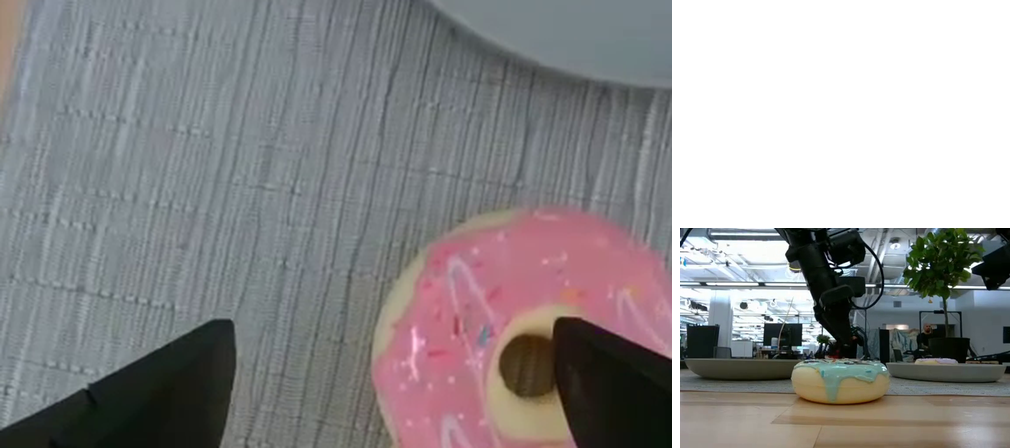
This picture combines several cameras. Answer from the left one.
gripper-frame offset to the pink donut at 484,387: Right 1 inch / down 1 inch / forward 1 inch
